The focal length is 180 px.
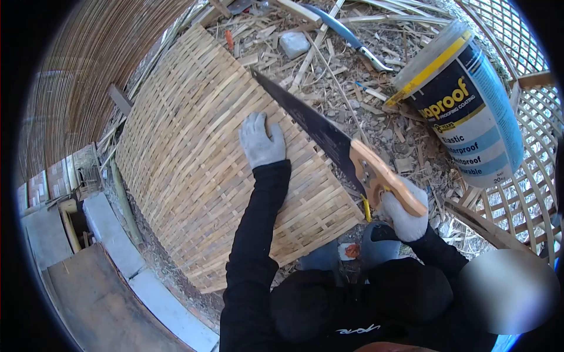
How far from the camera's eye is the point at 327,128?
13.23 inches

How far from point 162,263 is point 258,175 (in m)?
0.936

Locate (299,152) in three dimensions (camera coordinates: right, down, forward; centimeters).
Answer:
(1.5, -5.7, 46.7)

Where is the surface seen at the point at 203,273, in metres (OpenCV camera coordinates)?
(-0.422, 0.464, 0.674)

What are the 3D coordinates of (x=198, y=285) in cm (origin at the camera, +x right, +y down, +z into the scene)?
(-51.1, 59.8, 73.0)

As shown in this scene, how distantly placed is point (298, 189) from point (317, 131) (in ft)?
0.567

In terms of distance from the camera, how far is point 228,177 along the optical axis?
1.736ft

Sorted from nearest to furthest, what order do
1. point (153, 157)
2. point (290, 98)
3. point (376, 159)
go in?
point (376, 159) < point (290, 98) < point (153, 157)

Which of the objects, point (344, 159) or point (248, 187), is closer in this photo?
point (344, 159)

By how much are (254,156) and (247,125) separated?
8.8 centimetres

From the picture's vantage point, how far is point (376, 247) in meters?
0.490

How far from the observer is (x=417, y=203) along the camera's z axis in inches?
9.42

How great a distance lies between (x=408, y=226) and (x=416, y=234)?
30mm

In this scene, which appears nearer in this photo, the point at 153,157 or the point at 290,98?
the point at 290,98

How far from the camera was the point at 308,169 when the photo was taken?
0.470 meters

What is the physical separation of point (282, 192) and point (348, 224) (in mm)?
205

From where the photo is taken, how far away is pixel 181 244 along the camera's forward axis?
0.677m

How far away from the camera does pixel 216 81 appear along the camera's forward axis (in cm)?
48.1

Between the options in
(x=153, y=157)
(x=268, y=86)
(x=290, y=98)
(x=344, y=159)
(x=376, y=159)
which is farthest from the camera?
(x=153, y=157)

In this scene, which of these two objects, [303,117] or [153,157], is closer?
[303,117]

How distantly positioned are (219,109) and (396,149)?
55.3 cm

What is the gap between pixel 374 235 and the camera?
0.504 metres

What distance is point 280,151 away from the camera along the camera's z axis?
1.473 ft
